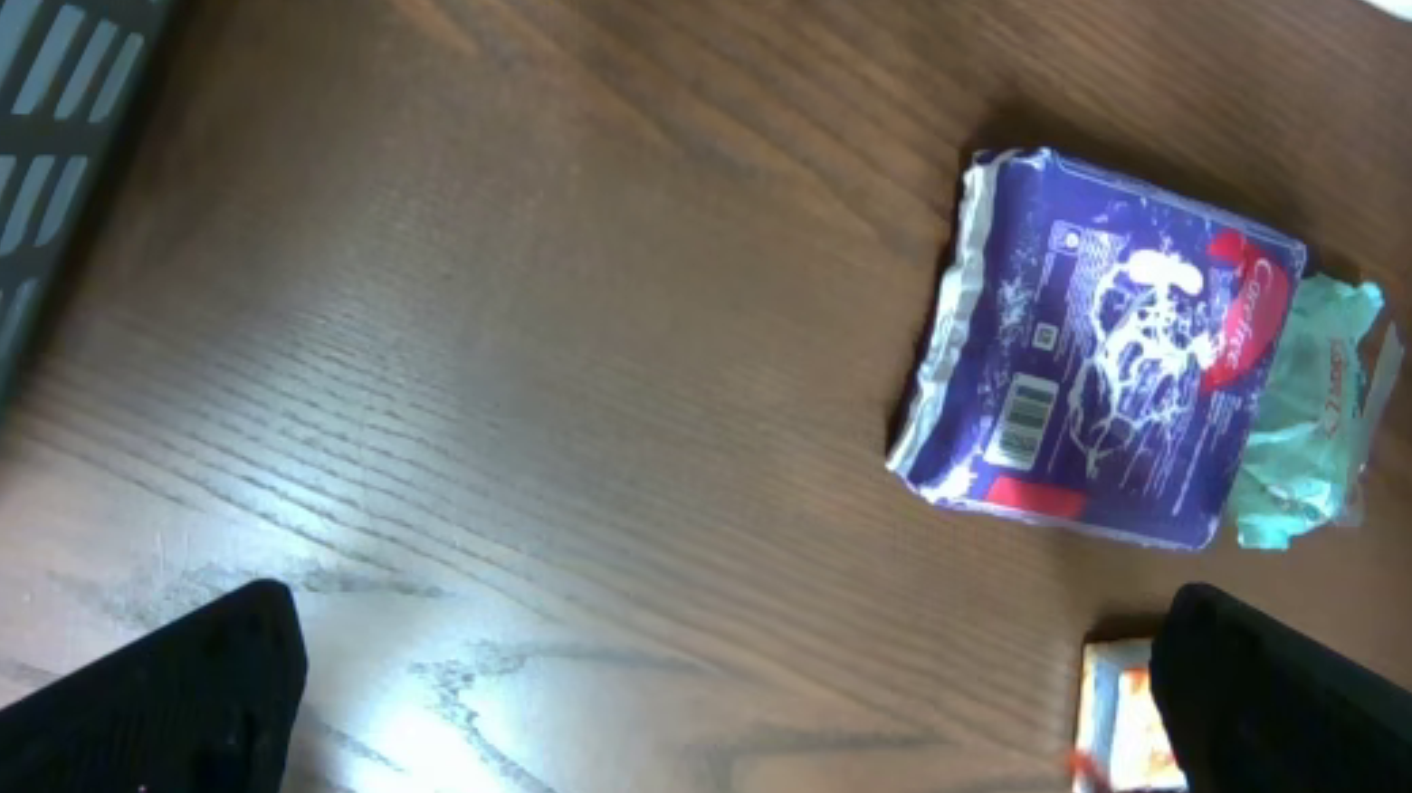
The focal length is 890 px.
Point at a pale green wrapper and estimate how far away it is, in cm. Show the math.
Location: (1315, 416)
Edges: (1280, 549), (1357, 283)
Span in the image = √((1357 - 1280)² + (549 - 283)²) = 277 px
Real span ≈ 11.6 cm
Depth = focal length · real span / span in the image = 890 · 11.6 / 277 = 37.3 cm
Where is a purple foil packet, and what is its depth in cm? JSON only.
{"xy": [1098, 362], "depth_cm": 30.4}
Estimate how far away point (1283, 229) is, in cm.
38.5
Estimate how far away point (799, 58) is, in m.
0.33
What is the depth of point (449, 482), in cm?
31.9
